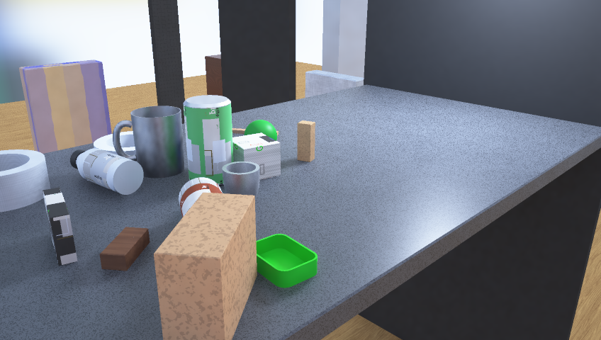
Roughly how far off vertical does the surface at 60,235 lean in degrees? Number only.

0

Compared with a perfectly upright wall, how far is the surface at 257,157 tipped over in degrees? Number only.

0

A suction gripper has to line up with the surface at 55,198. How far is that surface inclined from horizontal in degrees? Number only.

0

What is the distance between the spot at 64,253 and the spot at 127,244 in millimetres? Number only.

64

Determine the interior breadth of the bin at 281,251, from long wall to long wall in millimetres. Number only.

46

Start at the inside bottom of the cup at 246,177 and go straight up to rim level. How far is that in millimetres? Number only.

43

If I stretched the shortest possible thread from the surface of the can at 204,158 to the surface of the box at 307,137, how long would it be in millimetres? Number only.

122

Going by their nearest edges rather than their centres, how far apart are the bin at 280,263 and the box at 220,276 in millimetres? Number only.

5

